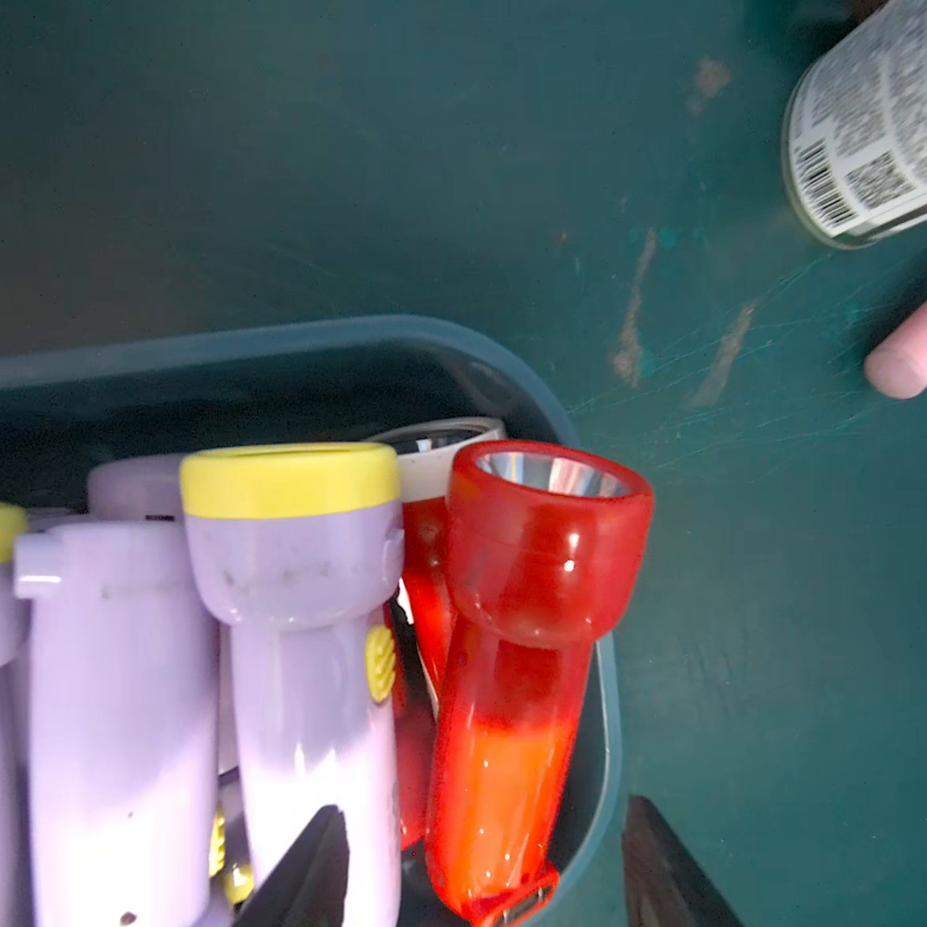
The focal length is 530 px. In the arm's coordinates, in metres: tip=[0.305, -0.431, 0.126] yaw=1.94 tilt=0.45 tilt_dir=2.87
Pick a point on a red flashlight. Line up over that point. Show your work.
Red flashlight: at (520, 655)
Going straight down, the gripper lands at: (442, 701)
Gap right in the picture ~ 0.015 m
Gap up in the picture ~ 0.016 m
Picture right, in the arm's axes = (cos(yaw), sin(yaw)) = (cos(1.94), sin(1.94)) = (-0.361, 0.933)
Picture up, in the arm's axes = (-sin(yaw), cos(yaw)) = (-0.933, -0.361)
Move = gap right * picture right + gap up * picture up = 0.015 * (-0.361, 0.933) + 0.016 * (-0.933, -0.361) = (-0.020, 0.008) m
New position = tip + move = (0.305, -0.431) + (-0.020, 0.008) = (0.285, -0.423) m
Distance to move = sqrt((-0.020)**2 + 0.008**2) = 0.022 m
Lined up already (within 0.02 m)? 0.022 >= 0.02, so no
